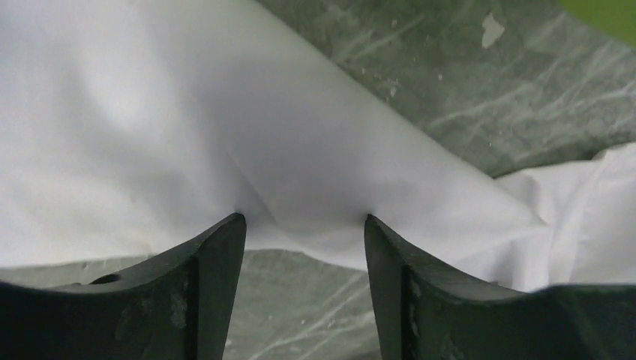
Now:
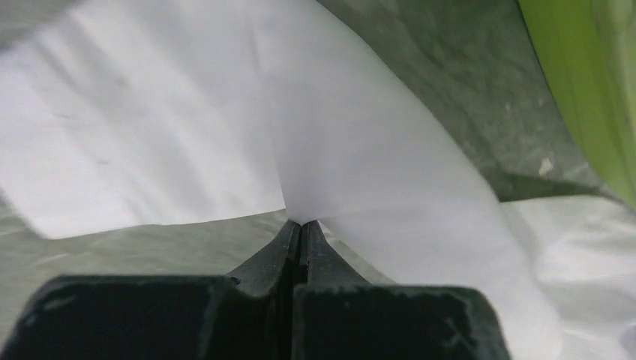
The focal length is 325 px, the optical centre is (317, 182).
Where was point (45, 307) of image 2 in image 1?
on the gripper
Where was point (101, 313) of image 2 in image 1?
on the gripper
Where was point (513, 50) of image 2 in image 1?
out of view
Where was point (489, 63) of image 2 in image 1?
out of view
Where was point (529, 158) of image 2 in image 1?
[458, 20]
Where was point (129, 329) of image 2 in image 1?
on the gripper
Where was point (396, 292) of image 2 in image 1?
on the gripper
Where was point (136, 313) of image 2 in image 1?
on the gripper
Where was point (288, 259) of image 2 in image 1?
on the gripper
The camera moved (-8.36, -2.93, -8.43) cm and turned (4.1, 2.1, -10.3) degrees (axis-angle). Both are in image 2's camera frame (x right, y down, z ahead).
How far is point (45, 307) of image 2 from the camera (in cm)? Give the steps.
Same point in image 1: it moves with the camera, so can't triangulate
Depth by eye ≈ 3.2 cm
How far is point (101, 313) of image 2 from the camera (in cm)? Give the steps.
Same point in image 1: it moves with the camera, so can't triangulate
Depth by eye ≈ 3.2 cm
